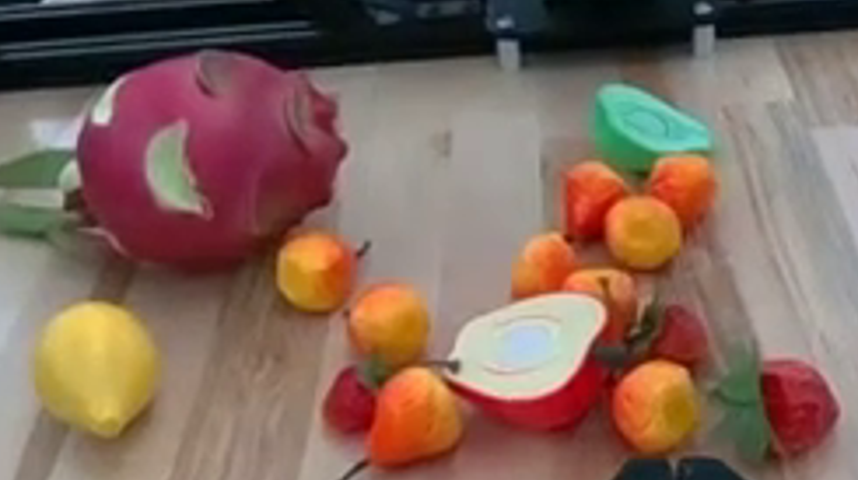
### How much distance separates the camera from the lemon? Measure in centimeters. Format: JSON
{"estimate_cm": 39.6}

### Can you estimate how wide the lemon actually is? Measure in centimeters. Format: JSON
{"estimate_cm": 4.3}

